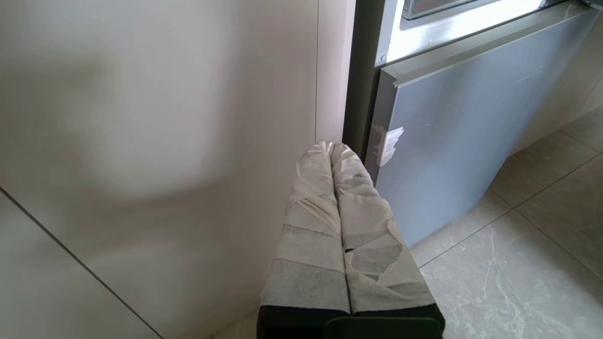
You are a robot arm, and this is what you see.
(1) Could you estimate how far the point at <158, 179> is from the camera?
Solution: 0.482 metres
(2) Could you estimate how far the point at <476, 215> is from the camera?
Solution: 1.289 metres
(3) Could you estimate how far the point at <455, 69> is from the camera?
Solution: 0.585 metres
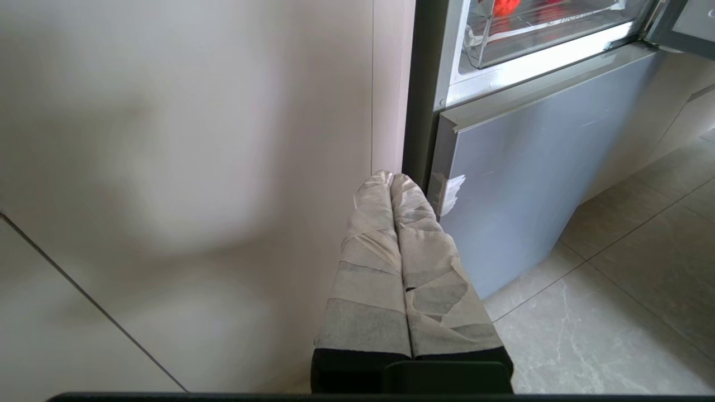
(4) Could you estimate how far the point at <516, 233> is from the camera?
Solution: 0.945 metres
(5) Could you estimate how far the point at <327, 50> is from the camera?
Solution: 0.428 metres
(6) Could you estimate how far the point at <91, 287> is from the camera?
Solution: 0.436 metres
